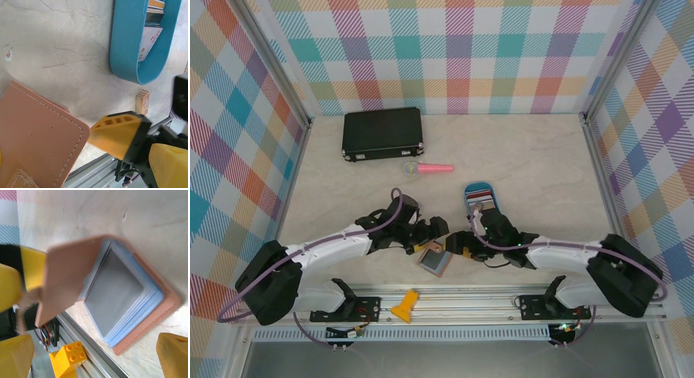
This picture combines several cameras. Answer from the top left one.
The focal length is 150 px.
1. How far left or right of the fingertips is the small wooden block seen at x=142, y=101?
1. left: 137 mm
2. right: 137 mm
2
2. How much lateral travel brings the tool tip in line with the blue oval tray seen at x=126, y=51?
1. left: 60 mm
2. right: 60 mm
2
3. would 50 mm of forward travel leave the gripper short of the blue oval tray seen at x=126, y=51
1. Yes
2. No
1
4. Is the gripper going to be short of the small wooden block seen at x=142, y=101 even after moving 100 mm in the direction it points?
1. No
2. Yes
2
